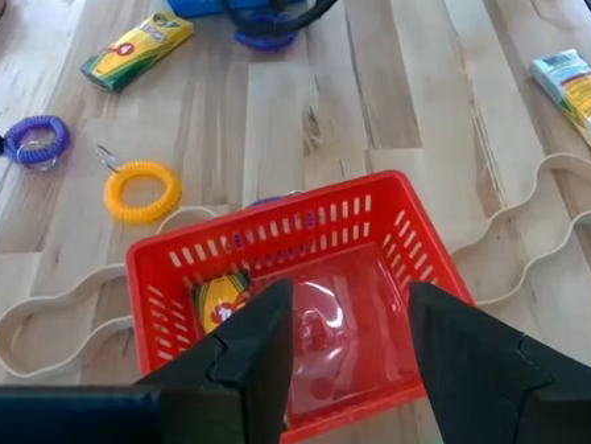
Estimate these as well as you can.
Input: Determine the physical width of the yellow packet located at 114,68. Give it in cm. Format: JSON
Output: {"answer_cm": 3.6}
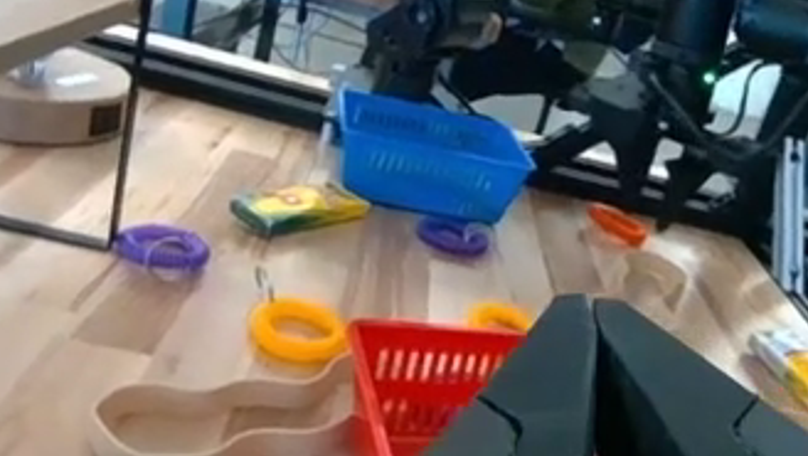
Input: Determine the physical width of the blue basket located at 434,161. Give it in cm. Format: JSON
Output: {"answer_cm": 14.1}
